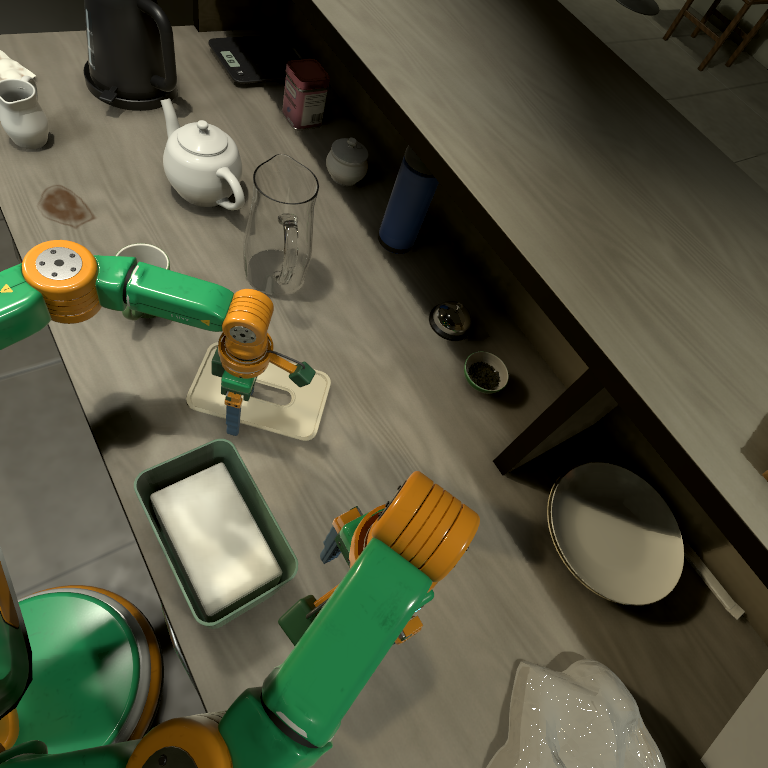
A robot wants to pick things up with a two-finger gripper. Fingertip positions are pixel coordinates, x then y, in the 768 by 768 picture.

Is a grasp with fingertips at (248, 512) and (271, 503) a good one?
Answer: Yes

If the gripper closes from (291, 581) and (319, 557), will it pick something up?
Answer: No

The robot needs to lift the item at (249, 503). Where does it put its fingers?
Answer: [[234, 498], [264, 480]]

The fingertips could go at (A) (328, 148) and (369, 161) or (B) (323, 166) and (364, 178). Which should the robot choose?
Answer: A

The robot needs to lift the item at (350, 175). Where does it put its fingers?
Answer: [[327, 148], [369, 160]]

